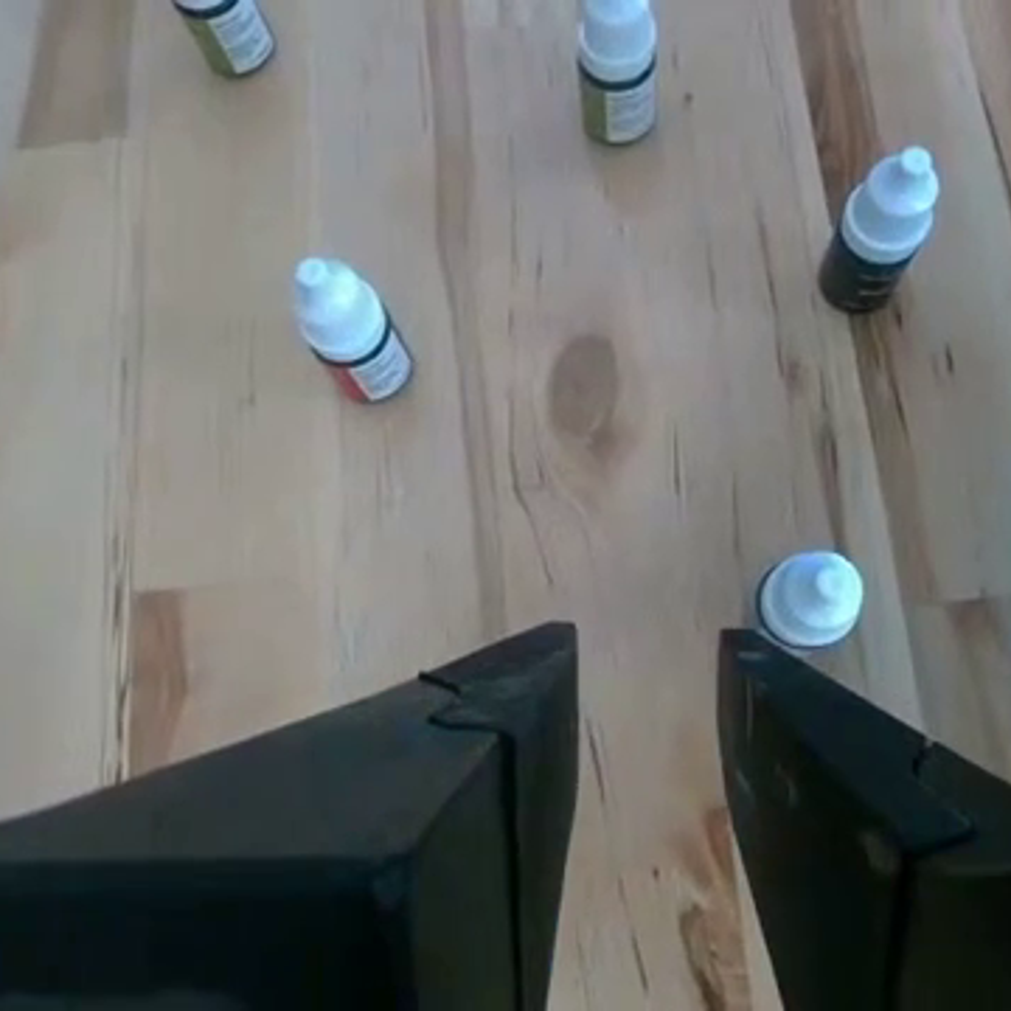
To set a cup down as far from the white cap near (886, 223) as possible, which side of the image should it go on, left or right? left
From the point of view of a person staring straight into this camera, is the white cap near (886, 223) toward their left or right? left
